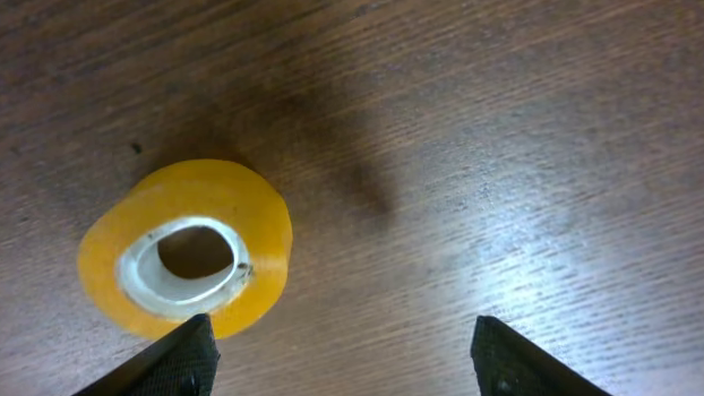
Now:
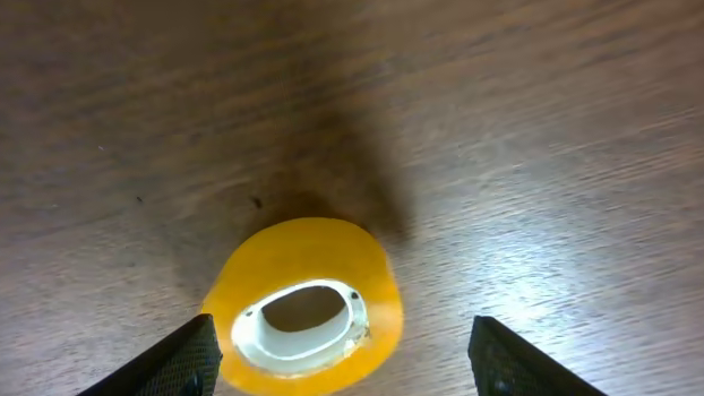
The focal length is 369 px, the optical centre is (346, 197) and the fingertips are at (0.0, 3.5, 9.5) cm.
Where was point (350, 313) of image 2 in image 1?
[235, 256]
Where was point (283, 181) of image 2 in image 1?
[159, 122]
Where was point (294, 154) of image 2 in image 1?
[164, 90]
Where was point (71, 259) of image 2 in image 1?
out of view
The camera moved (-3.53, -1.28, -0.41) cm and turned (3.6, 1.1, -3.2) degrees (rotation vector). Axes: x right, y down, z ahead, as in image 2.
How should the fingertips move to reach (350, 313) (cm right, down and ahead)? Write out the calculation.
In image 1: (235, 256)
Lens distortion: small
Corrected for the turn = (235, 256) rotated by (-3.6, -1.1, 3.2) degrees = (222, 274)
Parallax in x = 222 - 350 = -128 px
Pixels from centre = 222 - 346 = -124 px
Depth = (focal length × move right - pixels from centre × move ahead) / parallax = (369 × (-3.53) - (-124) × (-0.41)) / (-128) = (-1302.57 - 50.84) / (-128) = -1353.41 / (-128) = 10.6 cm
Right of the camera = (x - centre x) × depth / focal length = (350 - 346) × 10.6 / 369 = 0.1 cm
Down from the camera = (y - centre y) × depth / focal length = (313 - 197) × 10.6 / 369 = 3.3 cm
From the fingertips = (right, down, depth) - fingertips = (0.1, 3.3, 10.6) - (0.0, 3.5, 9.5) = (0.1, -0.2, 1.1) cm
If I closed now, would that point be between the fingertips? maybe
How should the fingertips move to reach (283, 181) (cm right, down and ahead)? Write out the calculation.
In image 1: (159, 122)
Lens distortion: small
Corrected for the turn = (159, 122) rotated by (-3.6, -1.1, 3.2) degrees = (156, 135)
Parallax in x = 156 - 283 = -127 px
Pixels from centre = 156 - 346 = -190 px
Depth = (focal length × move right - pixels from centre × move ahead) / parallax = (369 × (-3.53) - (-190) × (-0.41)) / (-127) = (-1302.57 - 77.9) / (-127) = -1380.47 / (-127) = 10.9 cm
Right of the camera = (x - centre x) × depth / focal length = (283 - 346) × 10.9 / 369 = -1.9 cm
Down from the camera = (y - centre y) × depth / focal length = (181 - 197) × 10.9 / 369 = -0.5 cm
From the fingertips = (right, down, depth) - fingertips = (-1.9, -0.5, 10.9) - (0.0, 3.5, 9.5) = (-1.9, -4.0, 1.4) cm
If I closed now, would that point be between the fingertips? no
